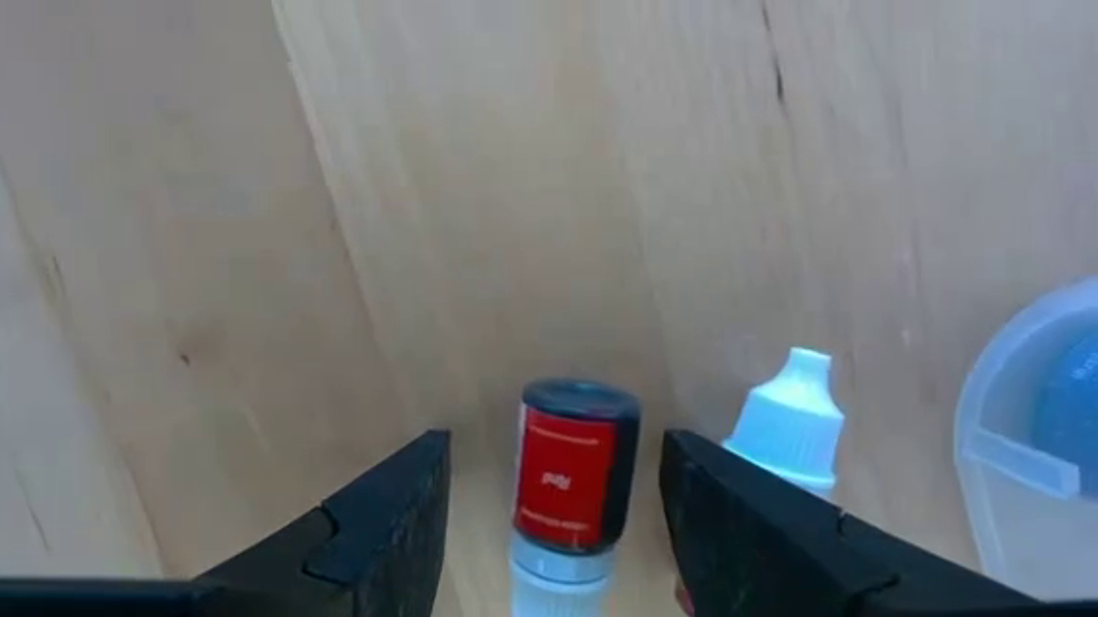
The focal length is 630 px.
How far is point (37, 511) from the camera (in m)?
0.105
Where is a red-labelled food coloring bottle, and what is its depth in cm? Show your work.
Position in the image: (579, 414)
Endpoints: (512, 520), (623, 528)
Size in the image = sqrt((623 - 512)**2 + (528 - 520)**2) = 111 px
Physical size ~ 1.7 cm
Distance from the camera = focal length * physical size / size in the image = 630 * 1.7 / 111 = 9.6 cm
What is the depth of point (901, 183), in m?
0.104
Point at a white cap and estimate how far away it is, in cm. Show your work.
Position in the image: (790, 425)
Endpoints: (751, 390), (839, 434)
Size in the image = sqrt((839 - 751)**2 + (434 - 390)**2) = 98 px
Physical size ~ 1.4 cm
Distance from the camera = focal length * physical size / size in the image = 630 * 1.4 / 98 = 9.0 cm
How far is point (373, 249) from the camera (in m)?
0.100
